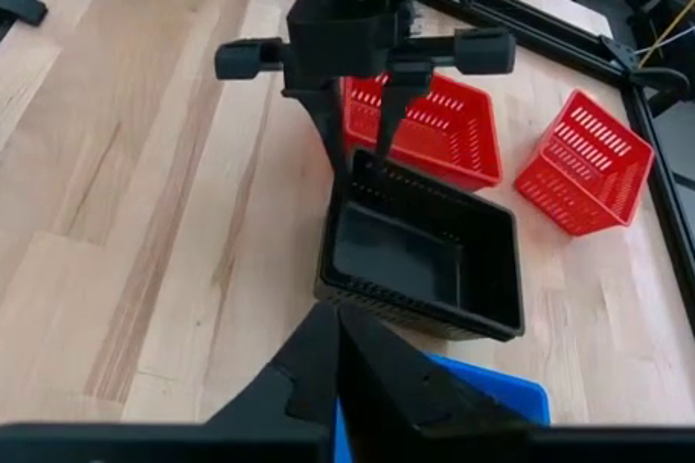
To centre the red basket located at x=586, y=163 in the frame, would a right or left pan of the camera help? right
After spinning the image half a turn, is the blue basket located at x=522, y=395 on the right-hand side? no
